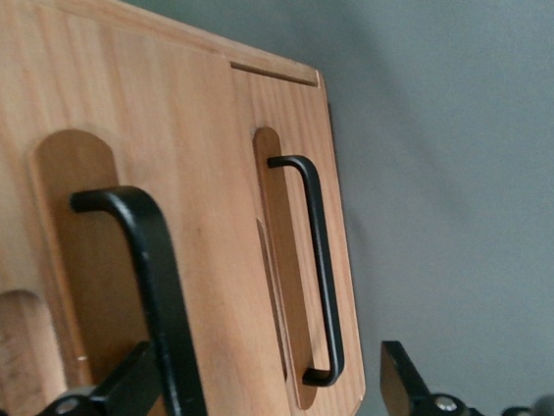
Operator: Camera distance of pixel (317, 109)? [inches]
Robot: 13.4 in.
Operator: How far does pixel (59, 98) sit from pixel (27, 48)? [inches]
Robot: 0.7 in.
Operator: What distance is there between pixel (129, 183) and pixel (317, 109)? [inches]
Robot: 8.7 in.
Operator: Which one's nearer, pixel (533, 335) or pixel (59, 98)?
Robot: Pixel (59, 98).
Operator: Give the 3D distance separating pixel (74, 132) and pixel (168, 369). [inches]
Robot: 3.6 in.
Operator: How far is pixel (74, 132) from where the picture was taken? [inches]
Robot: 5.5 in.
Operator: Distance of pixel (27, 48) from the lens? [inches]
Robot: 5.2 in.
